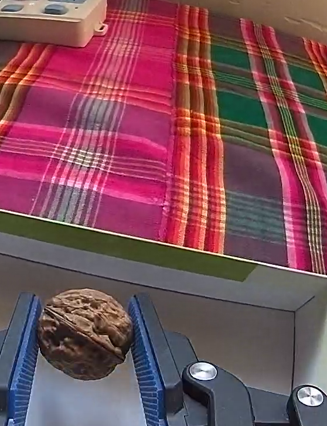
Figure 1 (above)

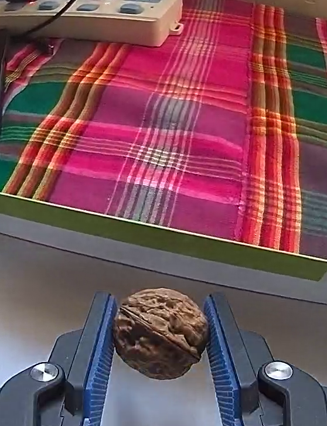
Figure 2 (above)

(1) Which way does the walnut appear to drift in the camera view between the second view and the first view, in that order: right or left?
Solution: left
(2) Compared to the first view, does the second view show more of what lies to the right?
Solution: no
